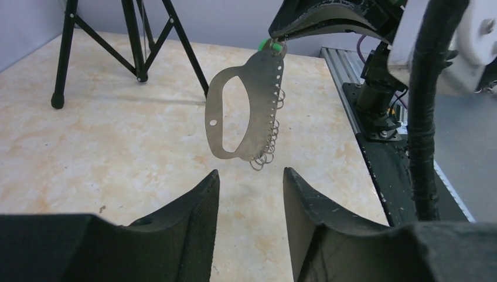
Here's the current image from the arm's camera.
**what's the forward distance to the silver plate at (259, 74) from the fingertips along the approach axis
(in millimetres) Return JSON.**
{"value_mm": 137}

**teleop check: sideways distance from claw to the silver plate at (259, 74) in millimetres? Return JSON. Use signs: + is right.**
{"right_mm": 7}

